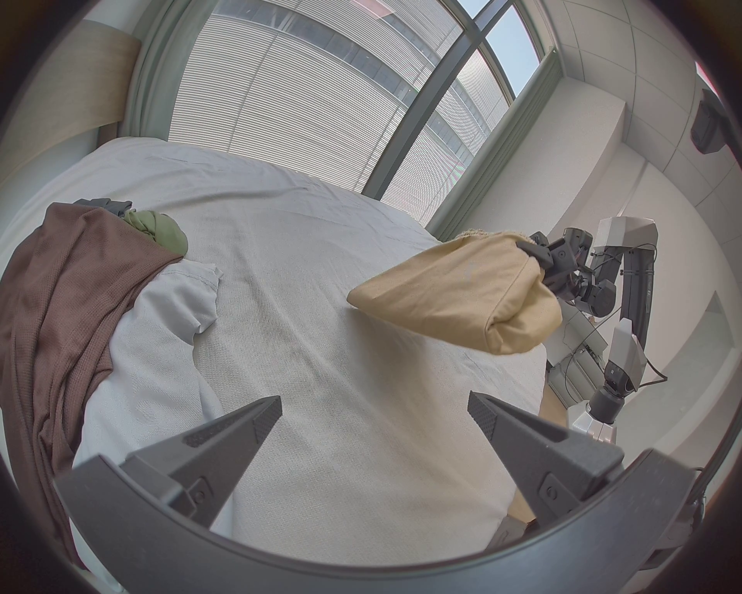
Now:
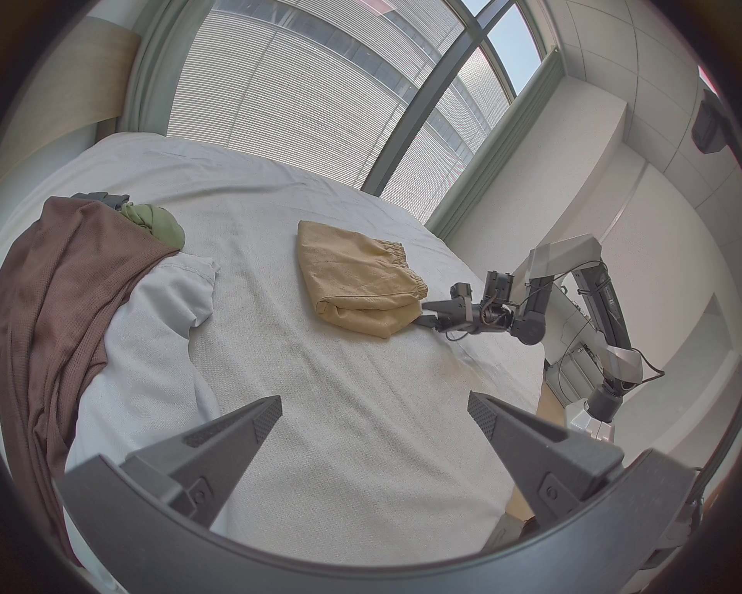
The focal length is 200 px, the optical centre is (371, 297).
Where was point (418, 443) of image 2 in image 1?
[419, 446]
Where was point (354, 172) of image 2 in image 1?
[355, 175]
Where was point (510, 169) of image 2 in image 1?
[510, 171]
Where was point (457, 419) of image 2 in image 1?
[458, 421]
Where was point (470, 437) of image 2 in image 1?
[472, 440]
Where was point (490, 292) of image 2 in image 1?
moved
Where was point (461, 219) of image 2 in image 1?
[462, 221]
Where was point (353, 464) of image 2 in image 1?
[355, 467]
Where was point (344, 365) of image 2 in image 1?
[346, 369]
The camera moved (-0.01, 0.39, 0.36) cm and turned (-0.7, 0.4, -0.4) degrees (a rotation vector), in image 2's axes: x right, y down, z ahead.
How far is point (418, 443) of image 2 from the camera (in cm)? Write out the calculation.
Match in image 1: (419, 446)
Lens distortion: too large to triangulate
Depth ≈ 21.2 cm
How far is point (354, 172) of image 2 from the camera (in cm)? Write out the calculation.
Match in image 1: (355, 175)
Lens distortion: too large to triangulate
Depth ≈ 125.6 cm
